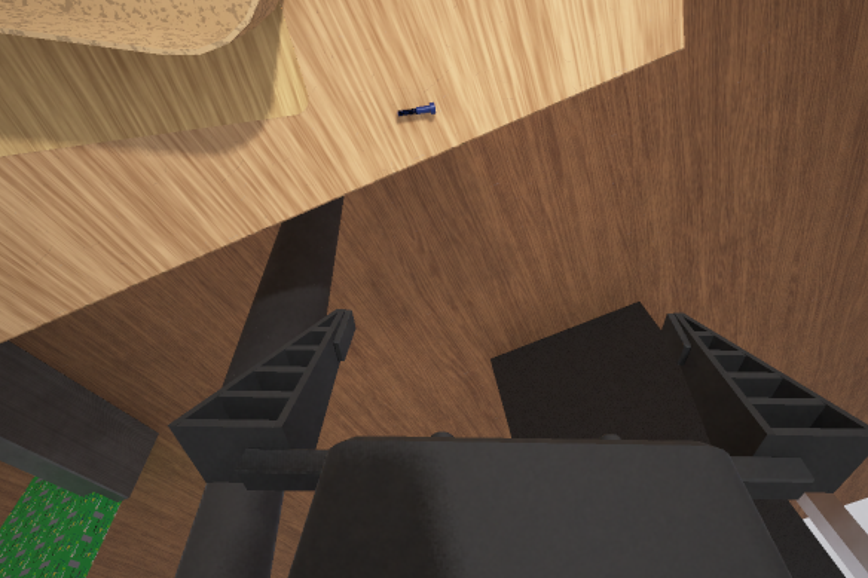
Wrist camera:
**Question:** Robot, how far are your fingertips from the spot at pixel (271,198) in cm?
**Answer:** 24.3

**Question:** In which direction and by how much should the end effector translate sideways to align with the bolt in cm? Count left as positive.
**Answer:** 5.0

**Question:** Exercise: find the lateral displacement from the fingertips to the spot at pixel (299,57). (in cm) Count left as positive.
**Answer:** 12.1

